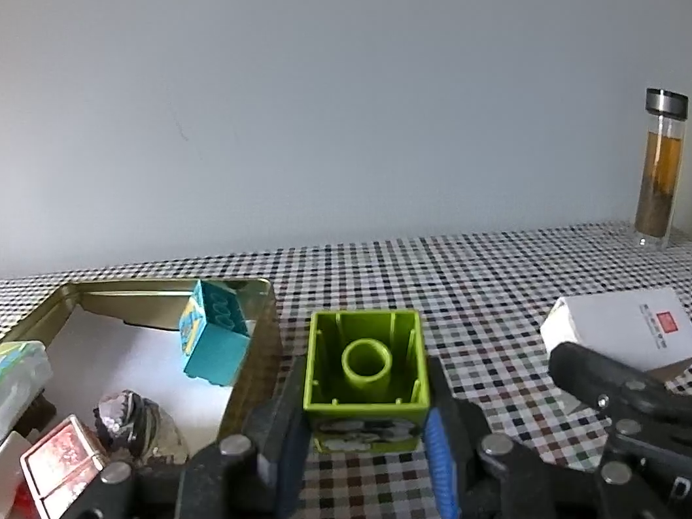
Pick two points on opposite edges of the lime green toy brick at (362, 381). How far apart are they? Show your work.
Real span ≈ 3.2 cm
Opposite edges: (305, 381), (427, 381)
Span in pixels = 427 - 305 = 122 px
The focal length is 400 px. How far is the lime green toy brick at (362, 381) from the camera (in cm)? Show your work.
Distance from the camera = focal length * real span / span in pixels = 400 * 3.2 / 122 = 10.5 cm
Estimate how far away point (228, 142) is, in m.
0.41
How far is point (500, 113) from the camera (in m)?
0.44
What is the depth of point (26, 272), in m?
0.42
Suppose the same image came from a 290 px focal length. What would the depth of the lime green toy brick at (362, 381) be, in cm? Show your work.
Distance from the camera = focal length * real span / span in pixels = 290 * 3.2 / 122 = 7.6 cm
